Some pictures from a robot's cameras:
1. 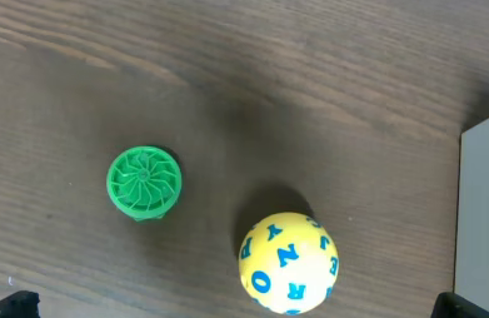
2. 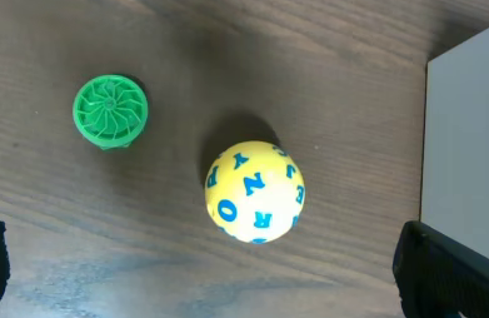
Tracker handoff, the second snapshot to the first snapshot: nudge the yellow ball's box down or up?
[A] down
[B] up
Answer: [A]
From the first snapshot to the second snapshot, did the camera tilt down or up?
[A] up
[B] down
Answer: [B]
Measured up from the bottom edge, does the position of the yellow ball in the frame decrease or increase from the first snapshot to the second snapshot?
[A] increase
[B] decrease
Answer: [A]
